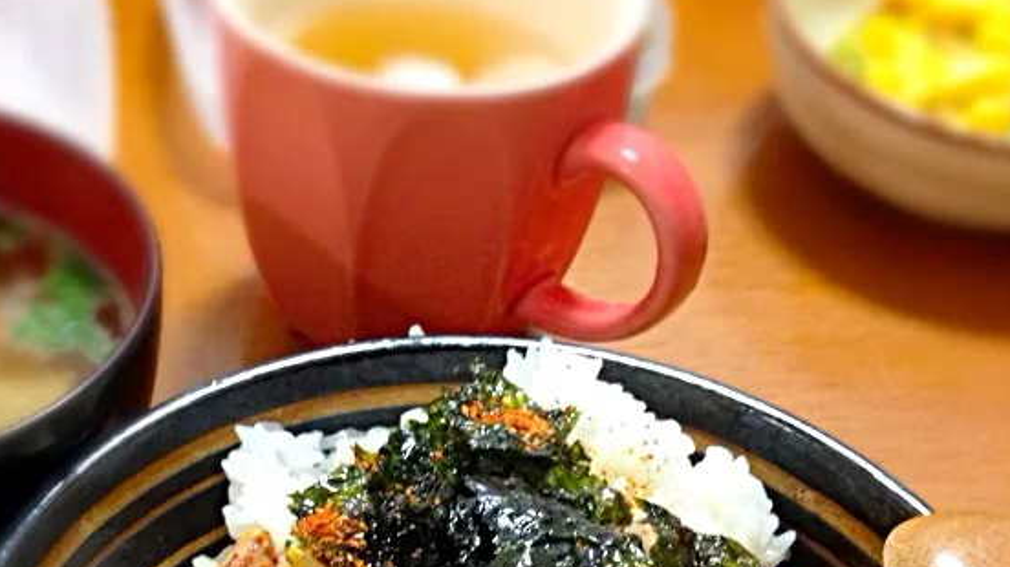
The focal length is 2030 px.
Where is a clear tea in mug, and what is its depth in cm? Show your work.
Position in the image: (425, 42)
Opposite edges: (291, 32), (560, 59)
Size in the image = √((560 - 291)² + (59 - 32)²) = 270 px
Physical size ≈ 5.3 cm
Depth = focal length · physical size / size in the image = 2030 · 5.3 / 270 = 39.8 cm
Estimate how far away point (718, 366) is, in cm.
32.6
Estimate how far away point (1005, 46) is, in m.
0.481
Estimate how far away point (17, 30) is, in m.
0.499
